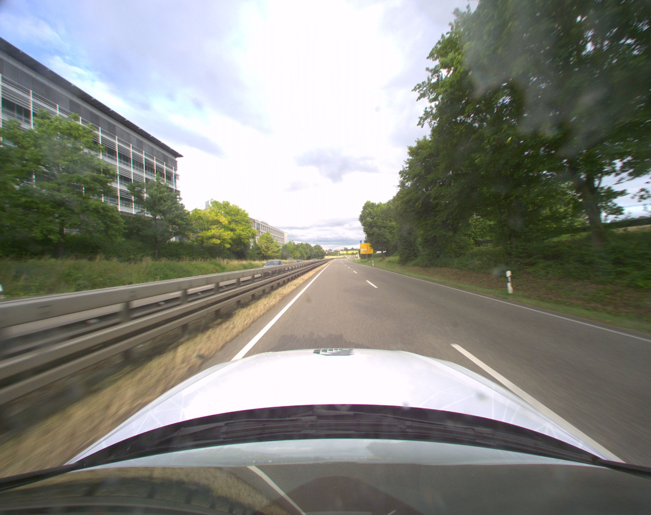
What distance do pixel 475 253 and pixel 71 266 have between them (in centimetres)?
2939

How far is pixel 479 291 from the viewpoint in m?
10.5

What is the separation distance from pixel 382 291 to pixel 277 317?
5.90m

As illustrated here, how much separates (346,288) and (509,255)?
11.0 metres

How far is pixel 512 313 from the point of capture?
6319 mm

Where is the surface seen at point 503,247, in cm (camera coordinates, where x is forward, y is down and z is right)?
(1536, -52, 1097)

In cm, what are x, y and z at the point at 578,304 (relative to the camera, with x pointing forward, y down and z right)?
(880, 173, 897)

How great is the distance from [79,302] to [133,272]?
69.8 feet

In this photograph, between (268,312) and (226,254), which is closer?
(268,312)

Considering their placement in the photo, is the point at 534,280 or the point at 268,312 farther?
the point at 534,280

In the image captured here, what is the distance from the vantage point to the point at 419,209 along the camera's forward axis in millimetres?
23131

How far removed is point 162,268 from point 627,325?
28.0 meters

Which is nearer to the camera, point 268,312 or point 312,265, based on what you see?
point 268,312

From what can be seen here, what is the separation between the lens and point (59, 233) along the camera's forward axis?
21536mm

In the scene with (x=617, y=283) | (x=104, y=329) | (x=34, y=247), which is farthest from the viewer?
(x=34, y=247)

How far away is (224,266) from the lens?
34011 millimetres

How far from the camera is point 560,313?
6.45m

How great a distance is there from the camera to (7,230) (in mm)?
16752

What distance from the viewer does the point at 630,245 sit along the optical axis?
29.6ft

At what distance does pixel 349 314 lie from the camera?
6.52 metres

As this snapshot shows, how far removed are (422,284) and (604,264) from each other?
6.96 meters

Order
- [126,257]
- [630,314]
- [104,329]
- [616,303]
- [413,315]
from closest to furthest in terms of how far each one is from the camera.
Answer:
[104,329] < [413,315] < [630,314] < [616,303] < [126,257]

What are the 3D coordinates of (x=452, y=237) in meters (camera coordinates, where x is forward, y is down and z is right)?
(23.40, -1.74, 11.81)
